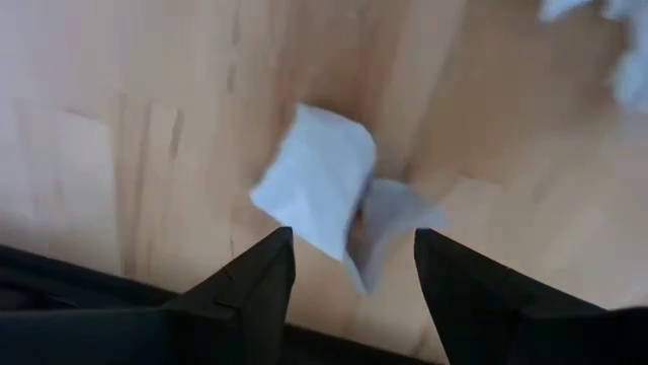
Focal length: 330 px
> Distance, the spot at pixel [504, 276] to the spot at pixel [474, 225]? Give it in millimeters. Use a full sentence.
The estimated distance from the spot at pixel [474, 225] to the spot at pixel [504, 276] is 82 millimeters.
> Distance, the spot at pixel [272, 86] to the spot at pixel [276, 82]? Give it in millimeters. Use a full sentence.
The estimated distance from the spot at pixel [276, 82] to the spot at pixel [272, 86] is 2 millimeters.
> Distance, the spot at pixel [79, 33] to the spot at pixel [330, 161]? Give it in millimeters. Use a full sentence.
The estimated distance from the spot at pixel [330, 161] to the spot at pixel [79, 33] is 113 millimeters.
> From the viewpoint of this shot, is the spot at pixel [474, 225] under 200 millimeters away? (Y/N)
Y.
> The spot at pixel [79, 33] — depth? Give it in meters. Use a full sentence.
The camera is separated from the spot at pixel [79, 33] by 0.130 meters.
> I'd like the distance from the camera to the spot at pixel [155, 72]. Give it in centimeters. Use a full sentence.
From where the picture was taken, the spot at pixel [155, 72] is about 13.4 centimeters away.
